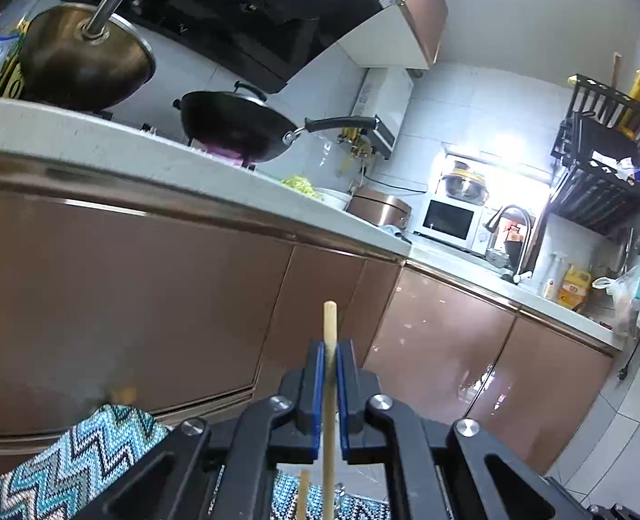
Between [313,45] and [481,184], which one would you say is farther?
[481,184]

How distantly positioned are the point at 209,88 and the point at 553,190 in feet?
5.181

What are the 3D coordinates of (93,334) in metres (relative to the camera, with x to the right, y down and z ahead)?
(-0.263, 0.081, 0.236)

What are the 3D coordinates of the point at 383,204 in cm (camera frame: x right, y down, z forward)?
(30.4, -27.3, 132.1)

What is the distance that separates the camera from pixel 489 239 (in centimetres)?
122.7

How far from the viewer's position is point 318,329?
649 mm

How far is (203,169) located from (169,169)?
0.043m

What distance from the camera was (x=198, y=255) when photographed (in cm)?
33.5

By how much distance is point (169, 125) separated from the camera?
0.699 metres

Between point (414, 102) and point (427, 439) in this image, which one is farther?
point (414, 102)

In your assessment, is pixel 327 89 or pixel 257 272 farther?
pixel 327 89

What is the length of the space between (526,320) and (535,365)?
6.30 inches

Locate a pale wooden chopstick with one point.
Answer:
(329, 405)

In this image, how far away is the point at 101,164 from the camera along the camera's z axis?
0.196m

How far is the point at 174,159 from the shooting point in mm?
259

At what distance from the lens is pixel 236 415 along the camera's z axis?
492 millimetres

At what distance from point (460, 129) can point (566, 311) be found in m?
1.217

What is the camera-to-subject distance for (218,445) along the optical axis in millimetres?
63
